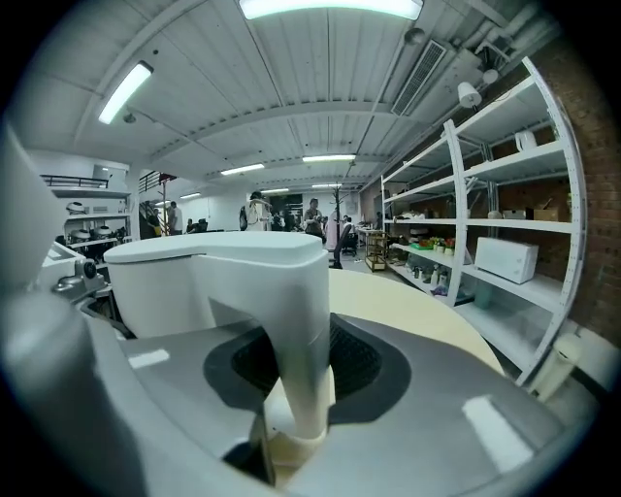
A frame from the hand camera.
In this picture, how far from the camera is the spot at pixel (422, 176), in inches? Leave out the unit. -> 89.5
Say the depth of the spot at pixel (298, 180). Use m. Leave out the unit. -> 5.059
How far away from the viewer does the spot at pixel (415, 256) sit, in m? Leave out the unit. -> 2.289
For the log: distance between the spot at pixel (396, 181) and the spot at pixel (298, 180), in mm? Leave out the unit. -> 3393
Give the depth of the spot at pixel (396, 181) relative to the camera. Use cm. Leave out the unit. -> 277.6
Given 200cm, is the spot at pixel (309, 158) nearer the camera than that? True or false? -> False.
